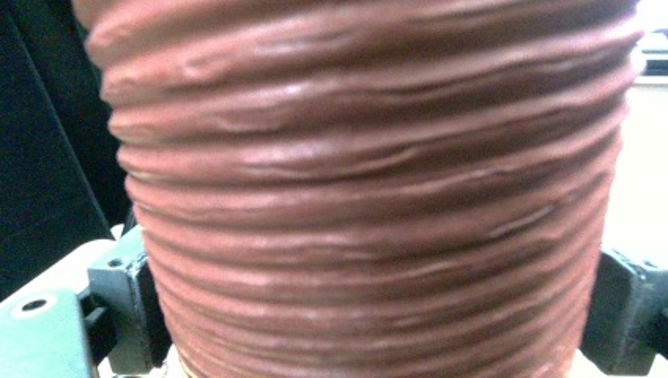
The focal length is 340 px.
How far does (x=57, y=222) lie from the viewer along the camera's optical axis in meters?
1.04

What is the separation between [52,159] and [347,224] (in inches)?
50.31

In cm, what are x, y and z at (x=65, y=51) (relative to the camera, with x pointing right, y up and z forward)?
(-78.9, 41.0, 100.3)

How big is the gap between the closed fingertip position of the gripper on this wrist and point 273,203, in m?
0.07

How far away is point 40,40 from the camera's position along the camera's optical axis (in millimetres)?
948

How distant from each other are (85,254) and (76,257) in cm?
1.3

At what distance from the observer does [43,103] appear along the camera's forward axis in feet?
3.19

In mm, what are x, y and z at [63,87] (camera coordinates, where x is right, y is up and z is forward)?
(-802, 306, 1012)

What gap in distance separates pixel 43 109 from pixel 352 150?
1268 mm

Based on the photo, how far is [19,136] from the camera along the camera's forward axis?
0.93 meters

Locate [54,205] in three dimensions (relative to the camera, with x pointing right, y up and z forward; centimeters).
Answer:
(-84.2, -4.8, 102.7)

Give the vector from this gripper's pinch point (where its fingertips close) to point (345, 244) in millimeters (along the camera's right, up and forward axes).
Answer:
(-7, 1, -67)

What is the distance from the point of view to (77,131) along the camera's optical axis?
3.481 ft

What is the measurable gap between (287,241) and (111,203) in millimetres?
1371

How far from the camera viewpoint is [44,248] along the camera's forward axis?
3.344 ft

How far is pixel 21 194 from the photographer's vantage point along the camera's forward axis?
947 millimetres

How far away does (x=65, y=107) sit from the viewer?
1.02 metres

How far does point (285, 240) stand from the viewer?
0.05m
